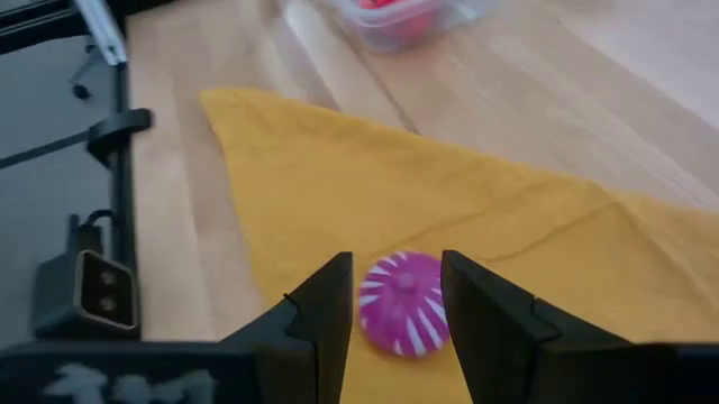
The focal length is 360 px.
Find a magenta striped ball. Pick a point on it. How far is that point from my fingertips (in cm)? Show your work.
Where the fingertips would meet: pixel (396, 266), depth ≈ 10.9 cm
Magenta striped ball: pixel (402, 320), depth ≈ 17.4 cm
Forward = object depth - fingertip depth = 17.4 - 10.9 = 6.5 cm
Right of the fingertips ≈ 1.0 cm
Down from the fingertips ≈ 3.7 cm
Straight-line distance = √(forward² + right² + down²) = √(6.5² + 1.0² + 3.7²) = 7.5 cm
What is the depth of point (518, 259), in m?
0.218
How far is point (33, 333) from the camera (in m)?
0.179
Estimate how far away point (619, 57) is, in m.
0.322
